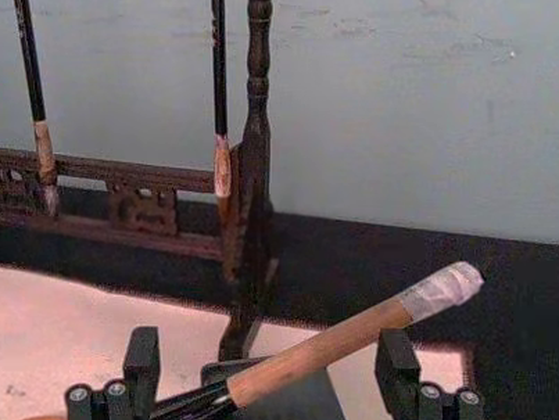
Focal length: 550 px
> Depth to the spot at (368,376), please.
It's about 33.1 centimetres away.
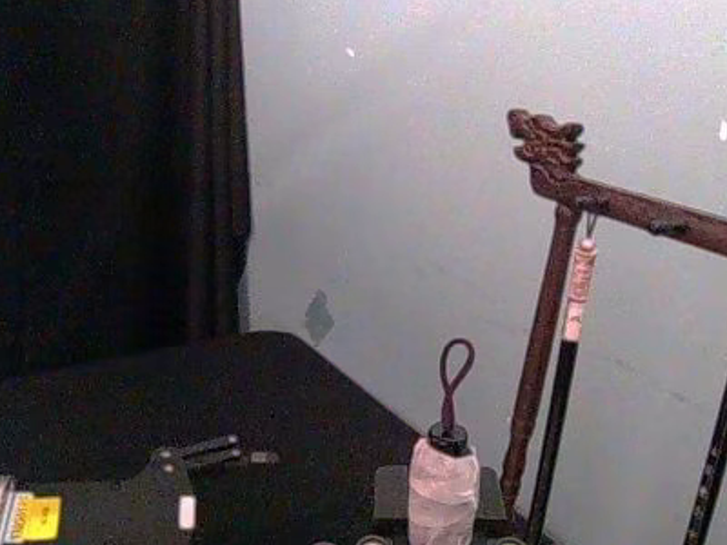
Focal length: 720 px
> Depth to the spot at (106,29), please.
It's about 88.0 centimetres away.
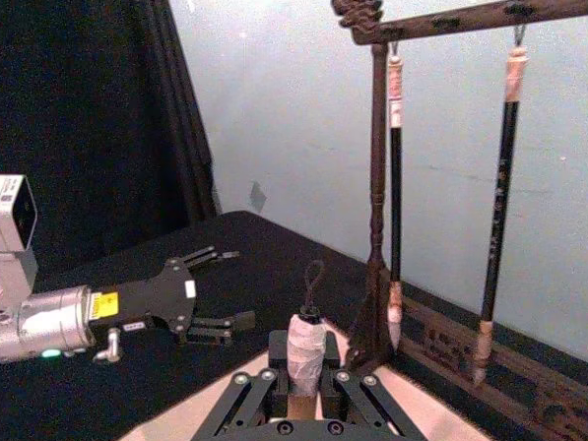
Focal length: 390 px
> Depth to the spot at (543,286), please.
It's about 42.2 centimetres away.
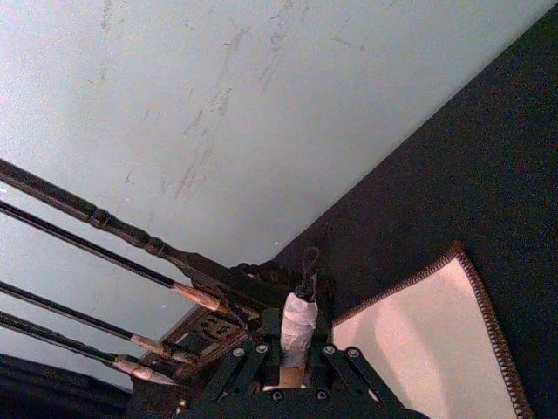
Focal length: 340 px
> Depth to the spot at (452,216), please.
It's about 23.7 centimetres away.
